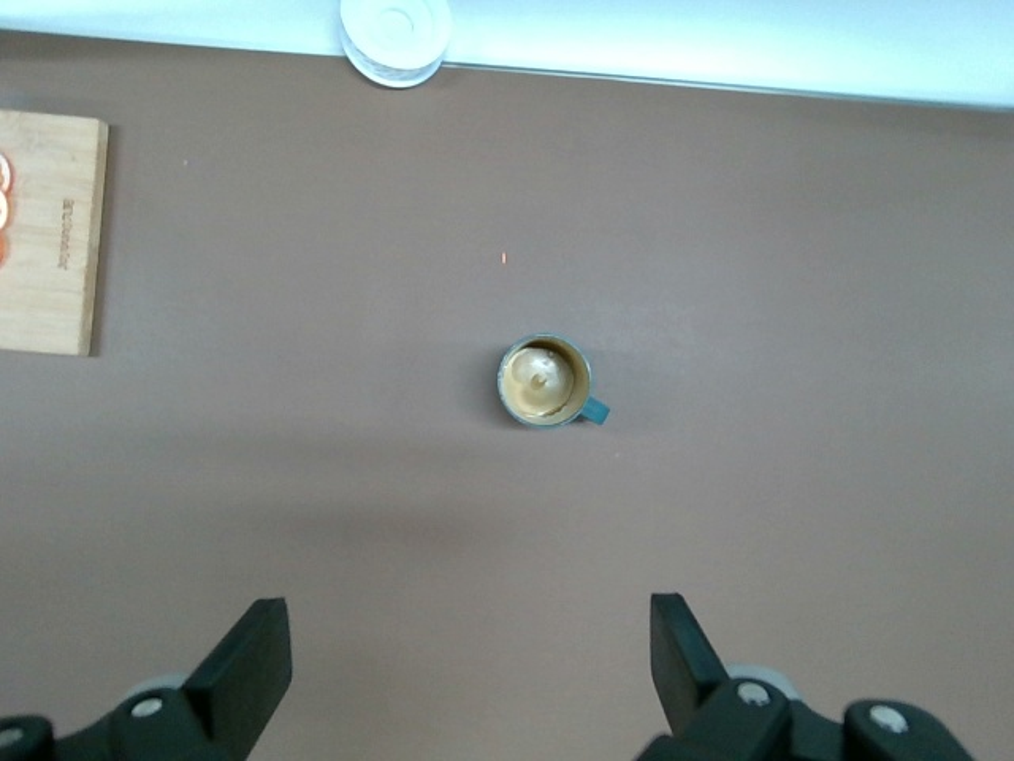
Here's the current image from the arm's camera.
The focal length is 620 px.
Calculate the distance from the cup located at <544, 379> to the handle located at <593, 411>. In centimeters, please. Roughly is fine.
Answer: Approximately 6 centimeters.
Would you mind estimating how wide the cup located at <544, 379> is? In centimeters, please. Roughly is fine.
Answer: Roughly 9 centimeters.
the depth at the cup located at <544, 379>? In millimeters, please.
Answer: It's 617 millimeters away.
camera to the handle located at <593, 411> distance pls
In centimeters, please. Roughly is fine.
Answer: Somewhere near 60 centimeters.
